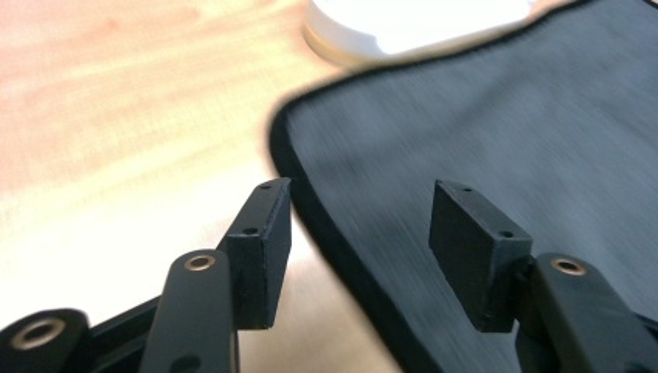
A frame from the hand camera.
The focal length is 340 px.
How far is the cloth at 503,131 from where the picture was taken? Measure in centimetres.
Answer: roughly 18.0 cm
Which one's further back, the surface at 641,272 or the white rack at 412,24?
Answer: the white rack at 412,24
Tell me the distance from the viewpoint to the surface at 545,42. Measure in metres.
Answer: roughly 0.241 m
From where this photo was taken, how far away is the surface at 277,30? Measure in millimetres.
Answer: roughly 196 mm
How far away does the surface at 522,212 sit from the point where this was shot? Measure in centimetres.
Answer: roughly 15.1 cm
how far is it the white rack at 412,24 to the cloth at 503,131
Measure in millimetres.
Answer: roughly 84 mm
